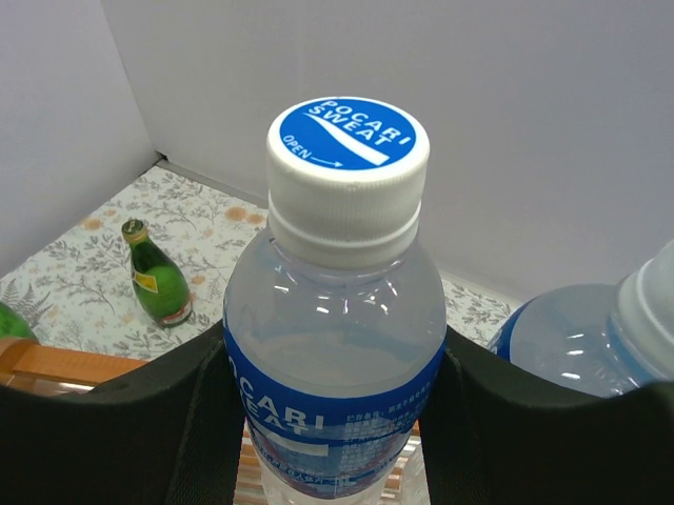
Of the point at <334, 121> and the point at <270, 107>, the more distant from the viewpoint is the point at <270, 107>.
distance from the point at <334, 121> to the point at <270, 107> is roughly 65.0 cm
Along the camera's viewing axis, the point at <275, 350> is 9.1 cm out.
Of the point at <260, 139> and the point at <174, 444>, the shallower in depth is the point at <174, 444>.
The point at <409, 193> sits 7.2 cm from the camera.
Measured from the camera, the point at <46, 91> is 66.2 cm away.
